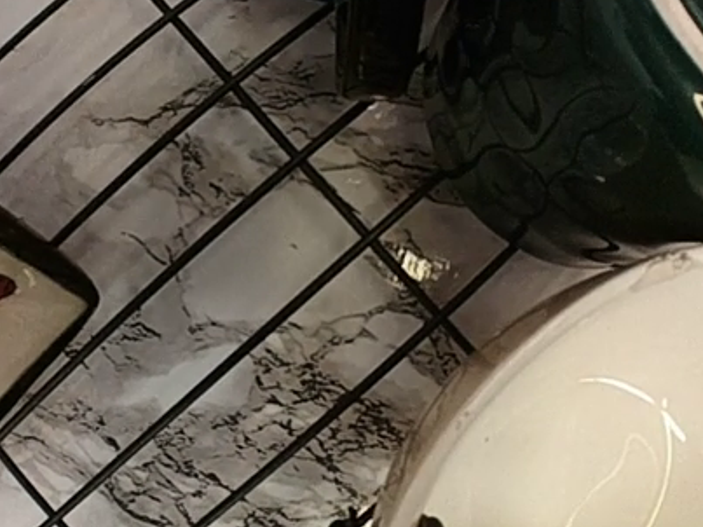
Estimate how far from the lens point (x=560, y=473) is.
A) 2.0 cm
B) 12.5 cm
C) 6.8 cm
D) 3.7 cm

B

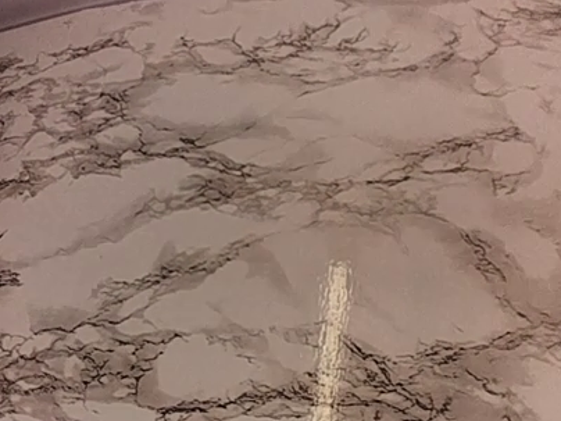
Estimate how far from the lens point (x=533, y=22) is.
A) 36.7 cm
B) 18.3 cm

A

